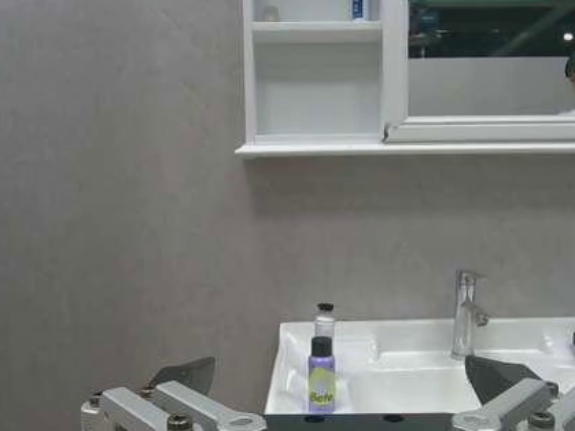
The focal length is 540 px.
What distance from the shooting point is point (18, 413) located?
470 millimetres

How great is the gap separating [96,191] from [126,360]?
146 mm

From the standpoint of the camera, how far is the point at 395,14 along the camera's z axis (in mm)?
419

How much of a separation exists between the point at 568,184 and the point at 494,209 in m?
0.066

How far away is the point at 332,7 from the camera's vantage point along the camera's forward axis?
0.442 m

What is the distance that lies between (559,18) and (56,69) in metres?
0.404

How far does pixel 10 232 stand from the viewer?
461 millimetres

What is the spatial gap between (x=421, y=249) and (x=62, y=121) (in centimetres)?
31.8

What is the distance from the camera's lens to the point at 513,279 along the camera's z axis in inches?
17.84

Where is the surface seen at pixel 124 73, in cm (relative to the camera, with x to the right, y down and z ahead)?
(-13.3, -11.6, 45.2)

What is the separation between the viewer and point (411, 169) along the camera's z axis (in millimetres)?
452

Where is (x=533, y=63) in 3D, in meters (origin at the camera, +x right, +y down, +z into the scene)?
(0.195, -0.120, 0.424)

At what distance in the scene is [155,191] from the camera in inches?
17.95

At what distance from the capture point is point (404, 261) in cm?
45.6

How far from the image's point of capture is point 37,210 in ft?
1.509

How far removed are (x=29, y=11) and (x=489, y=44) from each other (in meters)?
0.369

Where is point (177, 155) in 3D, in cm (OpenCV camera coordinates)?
(-9.1, -4.9, 45.4)

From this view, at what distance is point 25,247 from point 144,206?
0.352 ft
